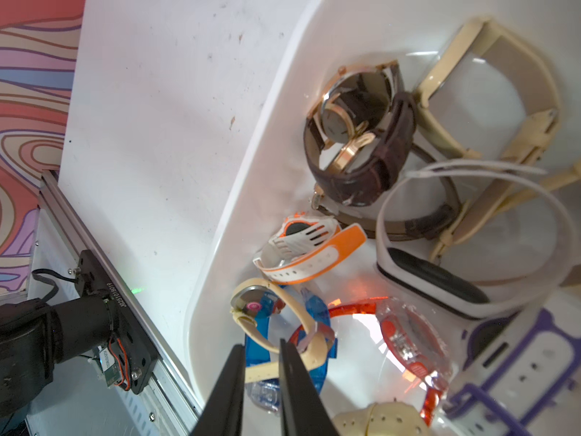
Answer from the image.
Sideways, where's the cream-strapped watch at (483, 38) compared to the fingertips?
a) left 9.7 centimeters
b) right 9.7 centimeters
b)
what's the forward distance to the cream-strapped watch at (483, 38) from the fingertips along the gripper's pointing direction
a) 7.0 centimeters
b) 28.8 centimeters
c) 14.2 centimeters
d) 3.5 centimeters
a)
